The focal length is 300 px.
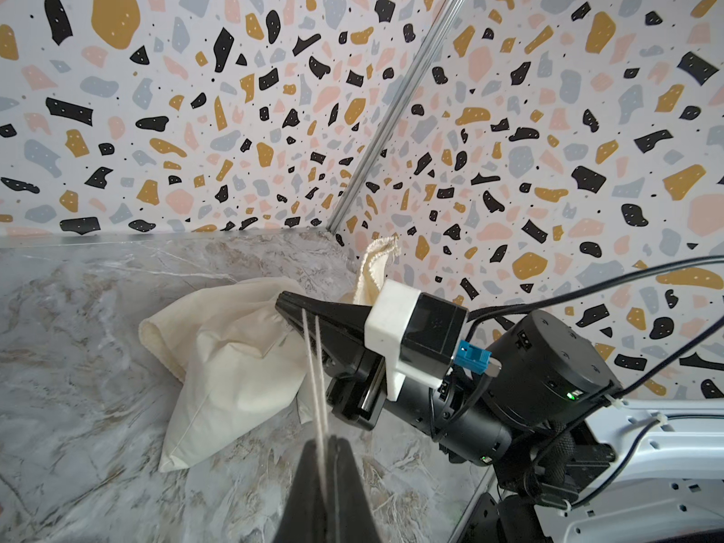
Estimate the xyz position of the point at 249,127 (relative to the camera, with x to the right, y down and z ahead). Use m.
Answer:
(-0.229, -0.269, 0.597)

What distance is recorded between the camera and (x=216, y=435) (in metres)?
0.343

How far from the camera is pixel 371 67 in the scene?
0.709 metres

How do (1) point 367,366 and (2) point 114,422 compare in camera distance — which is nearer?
(1) point 367,366

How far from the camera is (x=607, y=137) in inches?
25.25

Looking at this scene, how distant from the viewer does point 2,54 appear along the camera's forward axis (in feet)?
1.046

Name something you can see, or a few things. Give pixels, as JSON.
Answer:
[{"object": "soil bag", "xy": [238, 371]}]

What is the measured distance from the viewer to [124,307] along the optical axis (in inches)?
17.61

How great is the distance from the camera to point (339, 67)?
2.137 ft

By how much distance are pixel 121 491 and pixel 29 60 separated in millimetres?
498

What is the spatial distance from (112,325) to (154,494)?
237mm

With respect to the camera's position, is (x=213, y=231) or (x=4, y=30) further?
(x=213, y=231)

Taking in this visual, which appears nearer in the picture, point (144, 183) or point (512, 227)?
point (144, 183)

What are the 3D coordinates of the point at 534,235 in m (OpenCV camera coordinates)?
(0.375, -0.071, 0.725)

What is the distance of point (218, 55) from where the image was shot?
482 millimetres

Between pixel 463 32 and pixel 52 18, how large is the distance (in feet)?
2.479

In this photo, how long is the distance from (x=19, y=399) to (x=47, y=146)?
1.071 feet

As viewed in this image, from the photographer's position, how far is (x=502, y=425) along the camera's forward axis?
0.774 ft
